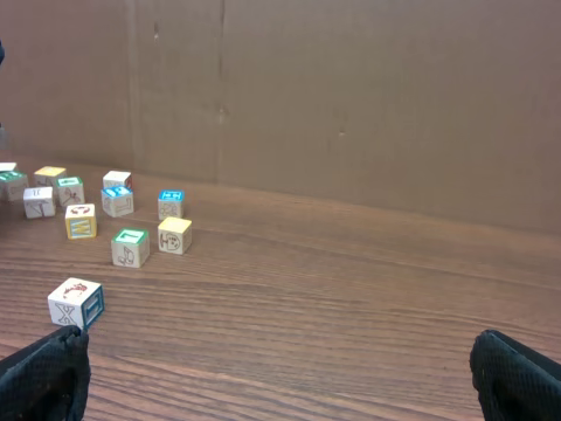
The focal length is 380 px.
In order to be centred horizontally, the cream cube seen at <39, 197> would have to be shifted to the right.
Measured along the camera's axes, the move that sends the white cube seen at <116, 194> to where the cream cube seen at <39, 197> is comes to 8.3 centimeters left, 0.4 centimeters down and 2.9 centimeters back.
